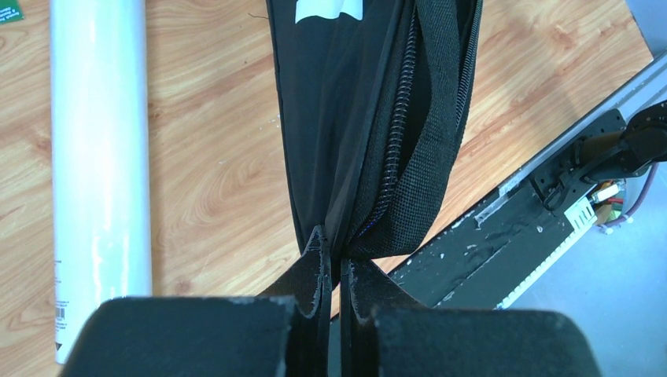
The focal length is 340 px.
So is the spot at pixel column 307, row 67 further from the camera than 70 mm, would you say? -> Yes
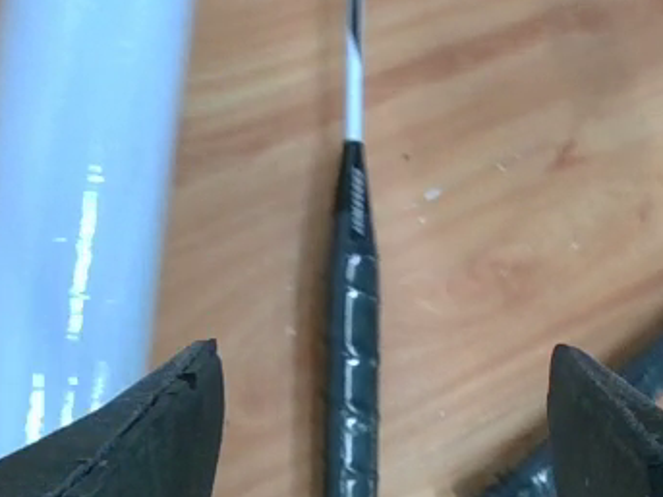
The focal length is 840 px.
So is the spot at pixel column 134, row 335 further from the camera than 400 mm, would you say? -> No
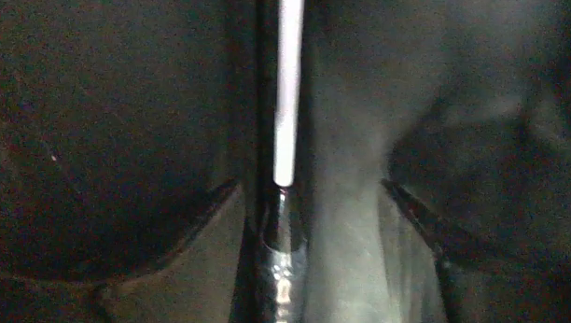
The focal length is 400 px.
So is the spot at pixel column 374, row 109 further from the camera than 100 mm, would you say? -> Yes
